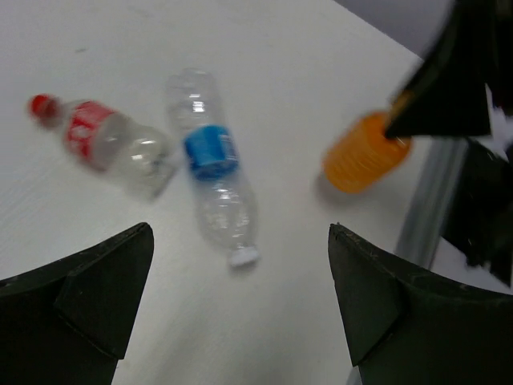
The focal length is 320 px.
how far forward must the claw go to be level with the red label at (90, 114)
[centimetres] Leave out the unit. 17.7
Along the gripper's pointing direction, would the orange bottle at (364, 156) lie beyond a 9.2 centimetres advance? yep
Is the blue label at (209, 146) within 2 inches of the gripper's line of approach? nope
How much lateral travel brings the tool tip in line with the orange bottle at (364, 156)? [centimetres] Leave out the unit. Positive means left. -11.6
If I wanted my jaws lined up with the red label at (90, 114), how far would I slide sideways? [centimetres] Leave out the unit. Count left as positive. 15.5
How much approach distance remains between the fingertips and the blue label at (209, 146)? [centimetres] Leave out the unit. 16.7
